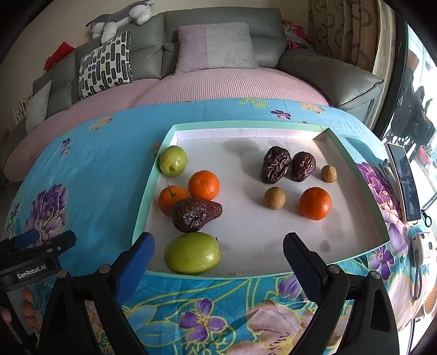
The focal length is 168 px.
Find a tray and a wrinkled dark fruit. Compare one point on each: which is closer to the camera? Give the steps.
Tray: pixel (355, 169), depth ~ 19.2 cm
Wrinkled dark fruit: pixel (195, 214), depth ~ 14.9 cm
Compare the depths: 14.9 < 19.2
Answer: wrinkled dark fruit
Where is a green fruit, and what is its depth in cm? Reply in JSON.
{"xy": [191, 252], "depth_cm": 12.7}
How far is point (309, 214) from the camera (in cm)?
16.5
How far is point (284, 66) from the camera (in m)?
0.699
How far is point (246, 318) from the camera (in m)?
0.115
